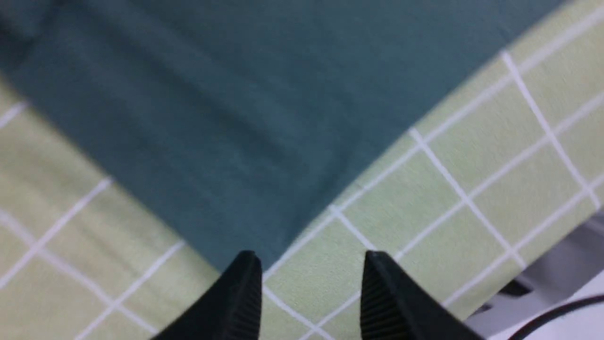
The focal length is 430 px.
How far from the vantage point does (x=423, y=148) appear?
0.658 ft

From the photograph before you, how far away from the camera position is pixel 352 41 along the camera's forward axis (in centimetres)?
17.1

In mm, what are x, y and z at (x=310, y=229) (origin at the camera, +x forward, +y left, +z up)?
(206, -3, -26)

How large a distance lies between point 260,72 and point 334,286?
113mm

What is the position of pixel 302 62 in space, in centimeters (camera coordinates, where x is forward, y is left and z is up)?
(17.0, 0.1, 4.5)

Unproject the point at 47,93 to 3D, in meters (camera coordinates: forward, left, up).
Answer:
(0.158, 0.095, 0.030)

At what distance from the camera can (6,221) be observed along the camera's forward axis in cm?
17.2

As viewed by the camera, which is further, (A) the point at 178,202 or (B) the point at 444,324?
(A) the point at 178,202

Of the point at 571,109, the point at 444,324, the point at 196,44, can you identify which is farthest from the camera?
the point at 571,109

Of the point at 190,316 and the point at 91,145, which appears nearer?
the point at 190,316

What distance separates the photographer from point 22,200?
0.169 meters

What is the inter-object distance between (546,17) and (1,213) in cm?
24.0

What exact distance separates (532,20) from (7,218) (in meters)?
0.232

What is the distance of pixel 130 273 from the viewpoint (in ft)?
0.650

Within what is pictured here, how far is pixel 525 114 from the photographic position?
203mm

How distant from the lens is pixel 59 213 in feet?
0.575

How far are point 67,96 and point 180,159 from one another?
1.83 inches

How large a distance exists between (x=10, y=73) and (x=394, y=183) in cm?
16.2

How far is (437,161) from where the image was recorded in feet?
0.670

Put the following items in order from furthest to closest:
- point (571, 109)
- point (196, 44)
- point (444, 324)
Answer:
point (571, 109)
point (196, 44)
point (444, 324)

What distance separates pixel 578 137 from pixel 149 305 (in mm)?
227

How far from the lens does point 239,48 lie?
0.165 m
